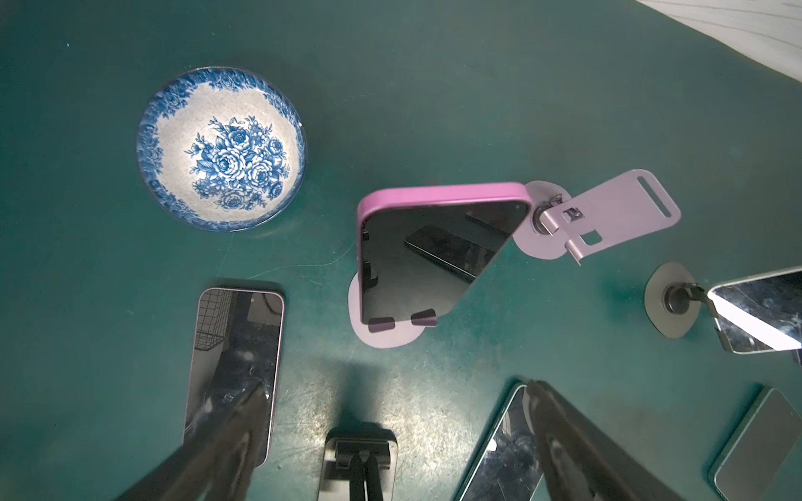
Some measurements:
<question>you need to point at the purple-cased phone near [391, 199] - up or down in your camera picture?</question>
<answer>Up.</answer>
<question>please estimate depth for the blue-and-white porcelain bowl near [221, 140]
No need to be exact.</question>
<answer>Approx. 25 cm.</answer>
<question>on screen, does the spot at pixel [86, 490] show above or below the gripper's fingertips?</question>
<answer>Below.</answer>
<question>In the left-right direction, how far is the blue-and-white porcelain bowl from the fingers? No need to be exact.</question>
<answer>16 cm left.</answer>
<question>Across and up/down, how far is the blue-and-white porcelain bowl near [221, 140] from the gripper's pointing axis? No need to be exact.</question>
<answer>16 cm left; 5 cm up.</answer>
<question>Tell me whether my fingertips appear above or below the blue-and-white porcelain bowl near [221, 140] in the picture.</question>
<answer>Below.</answer>
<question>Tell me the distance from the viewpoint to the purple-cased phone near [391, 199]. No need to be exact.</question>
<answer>Approx. 10 cm.</answer>
